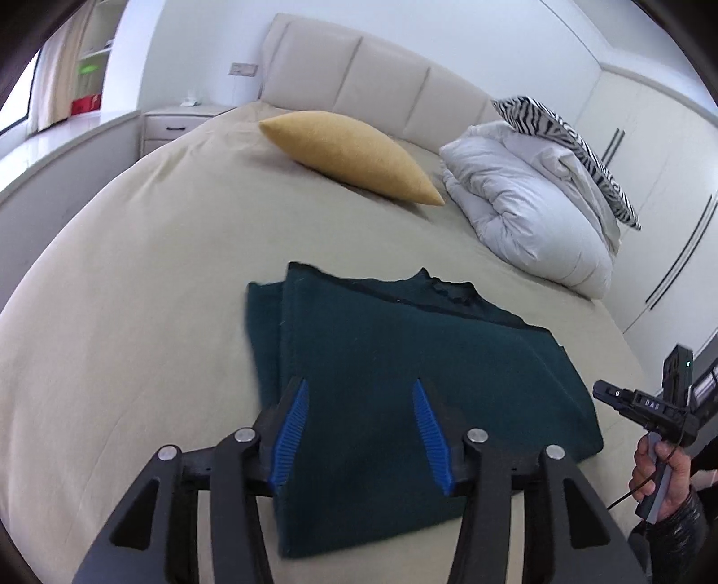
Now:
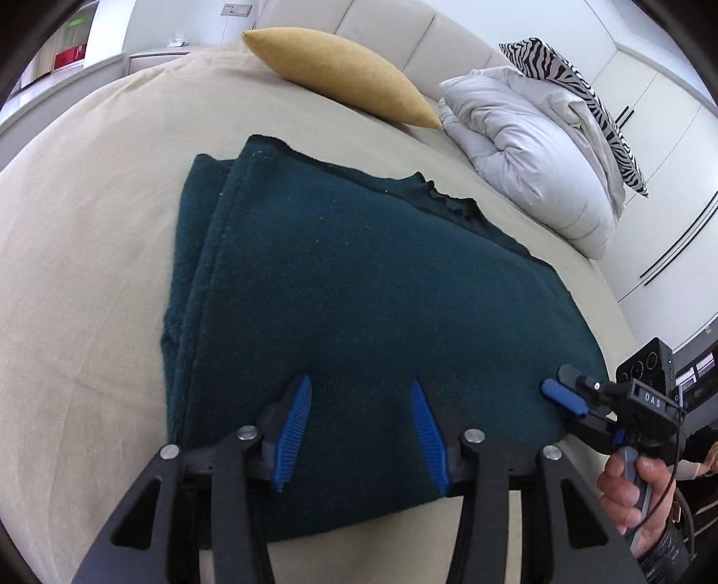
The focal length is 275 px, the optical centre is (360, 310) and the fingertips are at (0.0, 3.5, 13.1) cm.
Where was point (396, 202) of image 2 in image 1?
[407, 308]
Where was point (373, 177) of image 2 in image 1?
[387, 283]
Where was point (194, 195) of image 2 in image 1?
[257, 324]
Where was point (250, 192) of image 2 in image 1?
[301, 321]
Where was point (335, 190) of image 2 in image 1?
[360, 306]
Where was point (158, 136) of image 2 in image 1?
[206, 250]
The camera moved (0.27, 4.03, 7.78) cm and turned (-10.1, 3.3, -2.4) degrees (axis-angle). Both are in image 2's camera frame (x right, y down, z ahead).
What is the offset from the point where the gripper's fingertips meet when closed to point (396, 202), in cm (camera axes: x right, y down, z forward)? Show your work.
Match in image 1: (407, 308)
Lens distortion: too large to triangulate
Estimated depth ≈ 22.0 cm
Right of the camera ≈ 3.1 cm
Down from the camera ≈ -9.2 cm
Offset = (right, down, depth) - fingertips = (3.1, -9.2, 22.0) - (0.0, 3.5, 13.1) = (3.1, -12.7, 8.9) cm
Would closing now pinch that exact spot? no
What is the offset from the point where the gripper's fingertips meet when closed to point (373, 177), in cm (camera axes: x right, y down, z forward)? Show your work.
Match in image 1: (387, 283)
Lens distortion: too large to triangulate
Estimated depth ≈ 24.8 cm
Right of the camera ≈ 1.3 cm
Down from the camera ≈ -13.0 cm
Offset = (right, down, depth) - fingertips = (1.3, -13.0, 24.8) - (0.0, 3.5, 13.1) = (1.3, -16.5, 11.7) cm
Would closing now pinch that exact spot? no
